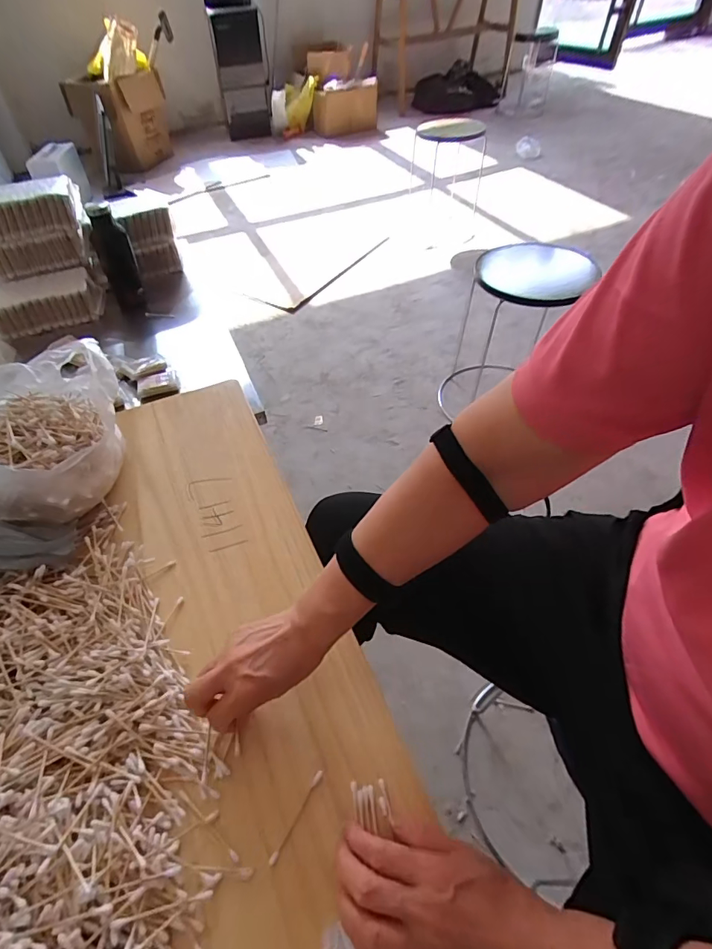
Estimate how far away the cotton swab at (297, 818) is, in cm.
37.6
